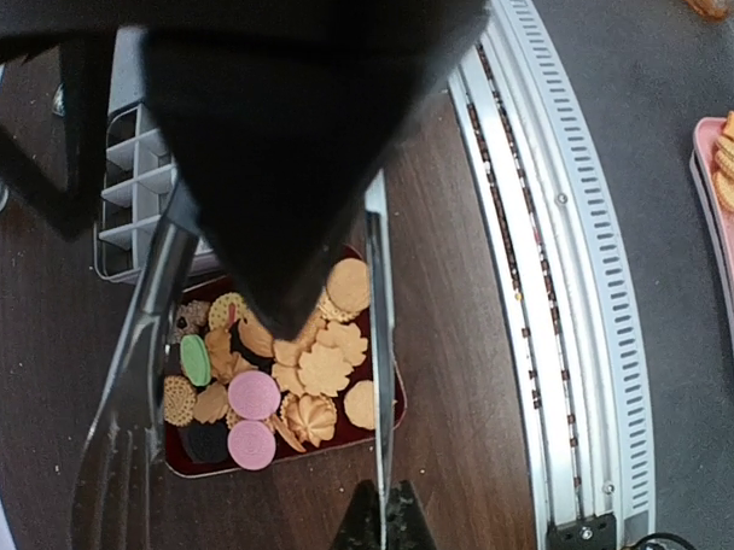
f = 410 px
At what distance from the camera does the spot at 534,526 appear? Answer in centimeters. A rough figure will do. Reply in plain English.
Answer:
In this image, the depth of the spot at 534,526 is roughly 30 centimeters.
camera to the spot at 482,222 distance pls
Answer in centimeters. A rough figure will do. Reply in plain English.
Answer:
From the viewpoint of this photo, the spot at 482,222 is 35 centimeters away.
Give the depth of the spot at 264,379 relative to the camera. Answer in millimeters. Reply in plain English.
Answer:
The spot at 264,379 appears at a camera distance of 316 millimeters.
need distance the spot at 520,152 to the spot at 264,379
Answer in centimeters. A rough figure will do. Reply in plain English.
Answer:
Between the spot at 520,152 and the spot at 264,379, the distance is 30 centimeters.
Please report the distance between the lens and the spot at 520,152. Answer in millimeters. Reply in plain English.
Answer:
The z-distance from the camera to the spot at 520,152 is 349 millimeters.
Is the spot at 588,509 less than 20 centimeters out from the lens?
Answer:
No
